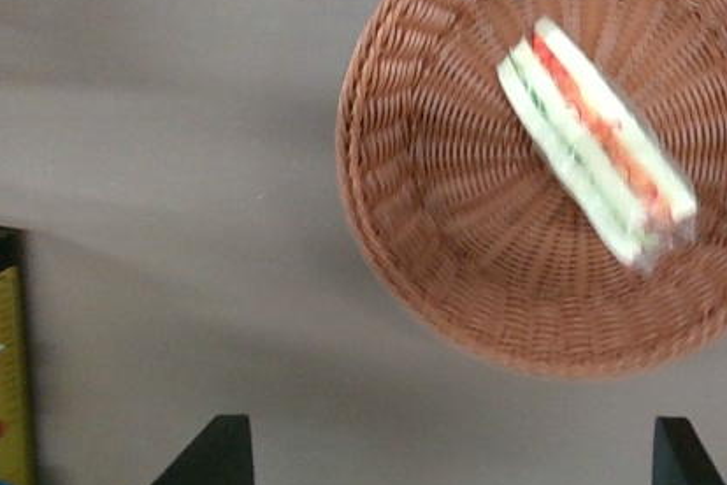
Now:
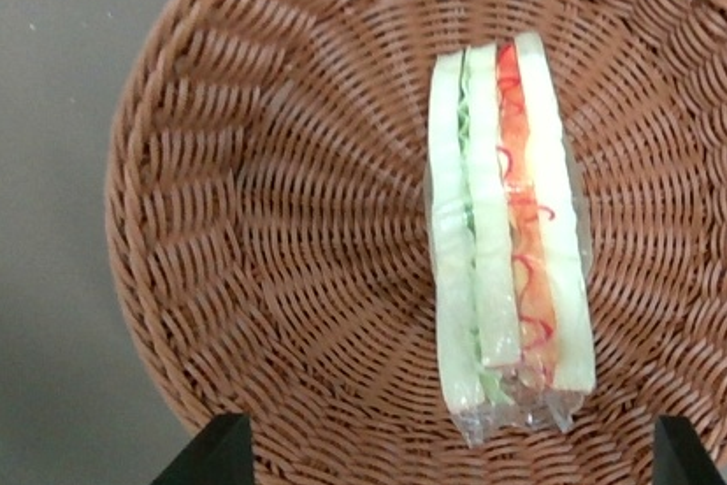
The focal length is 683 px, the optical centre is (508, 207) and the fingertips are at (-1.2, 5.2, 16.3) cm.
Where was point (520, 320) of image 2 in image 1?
[635, 197]
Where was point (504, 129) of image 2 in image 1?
[563, 91]
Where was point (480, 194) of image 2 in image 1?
[572, 138]
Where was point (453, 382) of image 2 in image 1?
[618, 248]
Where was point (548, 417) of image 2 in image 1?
[682, 239]
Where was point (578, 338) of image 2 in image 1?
[674, 188]
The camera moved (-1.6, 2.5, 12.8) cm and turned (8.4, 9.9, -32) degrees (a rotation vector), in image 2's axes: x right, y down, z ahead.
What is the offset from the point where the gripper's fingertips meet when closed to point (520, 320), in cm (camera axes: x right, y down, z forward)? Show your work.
In image 1: (635, 197)
Lens distortion: small, but the point shifts too little to triangulate reliably
Depth ≈ 21.0 cm
Right of the camera = (x − centre x) × depth ÷ focal length = (520 − 508) × 21.0 ÷ 683 = 0.4 cm
Down from the camera = (y − centre y) × depth ÷ focal length = (320 − 207) × 21.0 ÷ 683 = 3.5 cm
From the fingertips = (right, down, depth) − fingertips = (0.4, 3.5, 21.0) − (-1.2, 5.2, 16.3) = (1.6, -1.7, 4.7) cm
Would closing now pinch that exact spot? no
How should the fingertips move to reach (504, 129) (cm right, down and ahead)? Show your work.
In image 1: (563, 91)
Lens distortion: small
Corrected for the turn = (563, 91) rotated by (-8.4, -9.9, 32) degrees = (476, 202)
Shift in y = 202 − 129 = 73 px
Pixels from centre = 202 − 207 = -5 px
Depth = (focal length × move down − pixels from centre × move ahead) ÷ shift = (683 × 2.5 − (-5) × 12.8) ÷ 73 = (1707.5 − (-64)) ÷ 73 = 1771.5 ÷ 73 = 24.3 cm
Right of the camera = (x − centre x) × depth ÷ focal length = (504 − 508) × 24.3 ÷ 683 = -0.1 cm
Down from the camera = (y − centre y) × depth ÷ focal length = (129 − 207) × 24.3 ÷ 683 = -2.8 cm
From the fingertips = (right, down, depth) − fingertips = (-0.1, -2.8, 24.3) − (-1.2, 5.2, 16.3) = (1.1, -8.0, 8.0) cm
Would closing now pinch that exact spot? no
